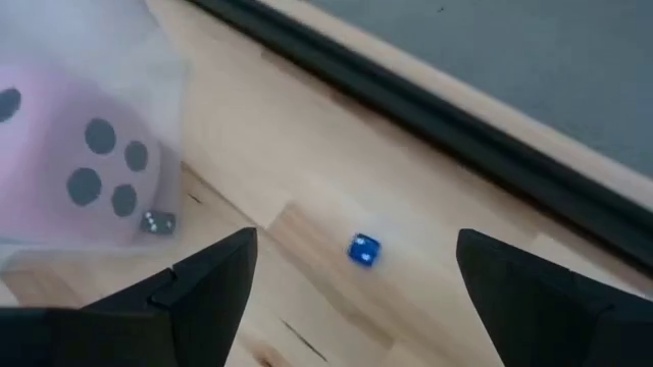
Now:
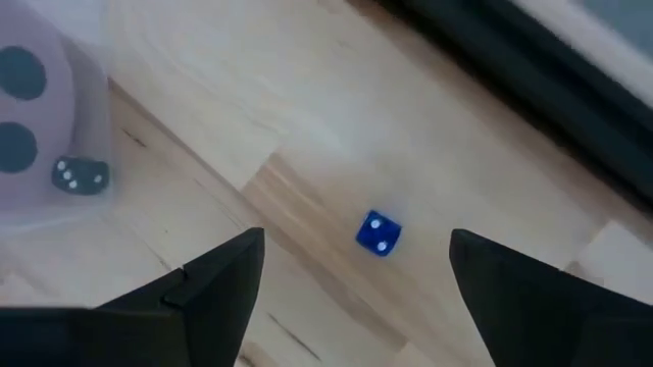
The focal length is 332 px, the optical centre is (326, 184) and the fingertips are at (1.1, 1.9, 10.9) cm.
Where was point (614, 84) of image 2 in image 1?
[508, 136]
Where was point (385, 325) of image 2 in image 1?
[376, 328]
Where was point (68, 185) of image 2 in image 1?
[151, 227]
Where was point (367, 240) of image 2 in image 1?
[356, 254]
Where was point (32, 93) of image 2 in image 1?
[139, 166]
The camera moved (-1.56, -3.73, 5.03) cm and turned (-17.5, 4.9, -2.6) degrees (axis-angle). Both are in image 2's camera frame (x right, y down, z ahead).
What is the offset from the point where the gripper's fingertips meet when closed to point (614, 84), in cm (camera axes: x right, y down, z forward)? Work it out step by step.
Match in image 1: (508, 136)
Lens distortion: small
Corrected for the turn = (508, 136) rotated by (17.5, -4.9, 2.6) degrees = (491, 37)
Shift in x = 491 − 614 = -123 px
Pixels from centre = 491 − 326 = 165 px
Depth = (focal length × move right − pixels from centre × move ahead) ÷ shift = (332 × (-1.56) − 165 × 5.03) ÷ (-123) = (-517.92 − 829.95) ÷ (-123) = -1347.87 ÷ (-123) = 11.0 cm
Right of the camera = (x − centre x) × depth ÷ focal length = (614 − 326) × 11.0 ÷ 332 = 9.5 cm
Down from the camera = (y − centre y) × depth ÷ focal length = (84 − 184) × 11.0 ÷ 332 = -3.3 cm
Offset = (right, down, depth) − fingertips = (9.5, -3.3, 11.0) − (1.1, 1.9, 10.9) = (8.4, -5.2, 0.1) cm
Would the fingertips close on that exact spot? no
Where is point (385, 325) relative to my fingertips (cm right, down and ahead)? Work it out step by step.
Match in image 1: (376, 328)
Lens distortion: small
Corrected for the turn = (376, 328) rotated by (17.5, -4.9, 2.6) degrees = (340, 219)
Shift in y = 219 − 325 = -106 px
Pixels from centre = 219 − 184 = 35 px
Depth = (focal length × move down − pixels from centre × move ahead) ÷ shift = (332 × (-3.73) − 35 × 5.03) ÷ (-106) = (-1238.36 − 176.05) ÷ (-106) = -1414.41 ÷ (-106) = 13.3 cm
Right of the camera = (x − centre x) × depth ÷ focal length = (385 − 326) × 13.3 ÷ 332 = 2.4 cm
Down from the camera = (y − centre y) × depth ÷ focal length = (325 − 184) × 13.3 ÷ 332 = 5.6 cm
Offset = (right, down, depth) − fingertips = (2.4, 5.6, 13.3) − (1.1, 1.9, 10.9) = (1.3, 3.7, 2.4) cm
Would the fingertips close on that exact spot? no
